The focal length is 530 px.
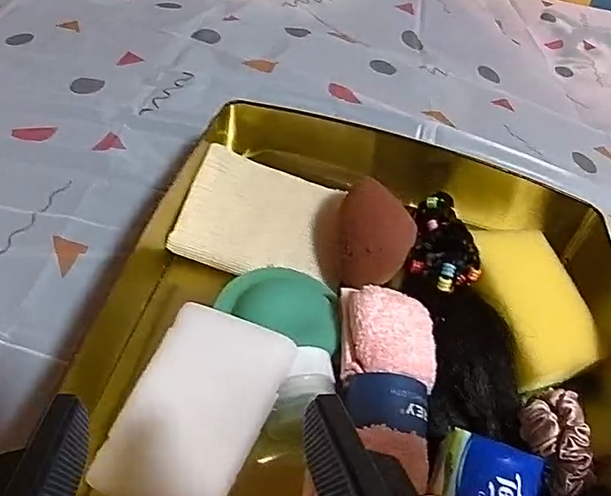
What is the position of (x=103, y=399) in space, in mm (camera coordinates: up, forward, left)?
(-76, 242, 98)

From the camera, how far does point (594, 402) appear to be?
11.01 inches

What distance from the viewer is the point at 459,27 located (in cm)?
63.2

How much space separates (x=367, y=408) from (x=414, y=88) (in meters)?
0.36

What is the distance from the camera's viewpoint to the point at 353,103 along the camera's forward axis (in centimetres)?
44.4

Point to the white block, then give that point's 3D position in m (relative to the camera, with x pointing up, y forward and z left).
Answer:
(199, 422), at (-0.074, 0.211, 0.043)

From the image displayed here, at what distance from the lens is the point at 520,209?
1.182 ft

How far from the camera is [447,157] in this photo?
1.142 ft

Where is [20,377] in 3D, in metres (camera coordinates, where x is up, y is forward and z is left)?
(-0.069, 0.242, 0.147)

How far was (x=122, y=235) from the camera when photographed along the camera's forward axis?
1.045 ft

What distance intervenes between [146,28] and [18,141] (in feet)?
0.69

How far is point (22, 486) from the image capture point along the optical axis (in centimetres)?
7.1

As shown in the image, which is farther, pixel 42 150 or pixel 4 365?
pixel 42 150

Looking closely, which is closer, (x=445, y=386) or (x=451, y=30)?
(x=445, y=386)

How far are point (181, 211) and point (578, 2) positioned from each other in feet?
3.27

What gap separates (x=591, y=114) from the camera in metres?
0.64

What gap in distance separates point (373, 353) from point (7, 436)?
0.18 m
